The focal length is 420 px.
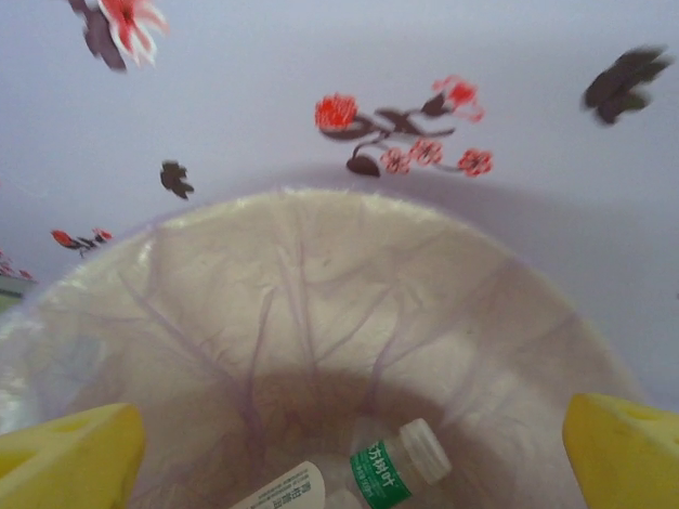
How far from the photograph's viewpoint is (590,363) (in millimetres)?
159

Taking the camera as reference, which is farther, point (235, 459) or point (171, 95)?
point (235, 459)

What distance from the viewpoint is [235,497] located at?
0.34m

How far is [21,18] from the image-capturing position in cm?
29.5

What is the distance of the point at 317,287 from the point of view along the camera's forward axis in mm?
271

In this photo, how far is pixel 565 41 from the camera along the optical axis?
212 millimetres

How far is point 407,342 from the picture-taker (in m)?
0.28

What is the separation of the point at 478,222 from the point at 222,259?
0.19 m

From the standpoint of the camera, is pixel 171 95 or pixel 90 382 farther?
pixel 171 95

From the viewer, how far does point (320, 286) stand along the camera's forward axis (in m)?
0.27

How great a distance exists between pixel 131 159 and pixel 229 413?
232 millimetres

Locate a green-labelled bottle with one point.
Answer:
[401, 466]

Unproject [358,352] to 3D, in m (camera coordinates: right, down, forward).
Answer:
(0.015, 0.074, 0.318)

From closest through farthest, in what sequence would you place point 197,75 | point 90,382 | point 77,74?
point 90,382 < point 197,75 < point 77,74

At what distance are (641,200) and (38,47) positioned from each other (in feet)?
1.41

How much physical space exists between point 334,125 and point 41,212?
38.5 cm

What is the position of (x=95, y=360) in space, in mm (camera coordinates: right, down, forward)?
(-120, 52, 208)

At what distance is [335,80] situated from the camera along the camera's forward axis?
26.3 cm
